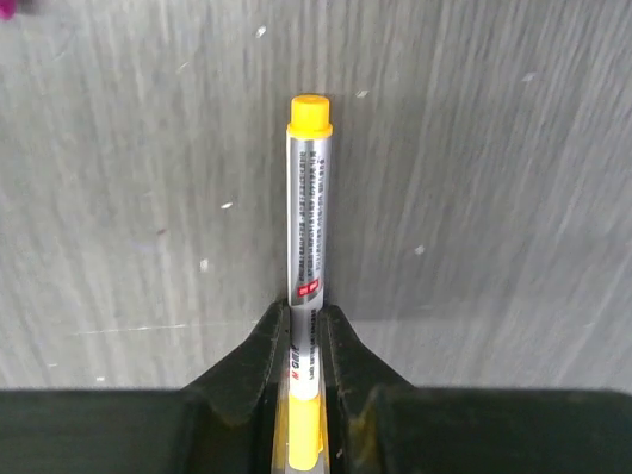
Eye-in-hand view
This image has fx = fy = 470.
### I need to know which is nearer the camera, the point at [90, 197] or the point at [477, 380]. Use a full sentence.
Depth-wise, of the point at [90, 197] and the point at [477, 380], the nearer is the point at [90, 197].

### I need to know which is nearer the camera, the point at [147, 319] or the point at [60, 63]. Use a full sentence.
Depth-wise, of the point at [147, 319] and the point at [60, 63], the nearer is the point at [60, 63].

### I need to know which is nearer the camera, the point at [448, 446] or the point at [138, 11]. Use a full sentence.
Depth-wise, of the point at [448, 446] and the point at [138, 11], the nearer is the point at [448, 446].

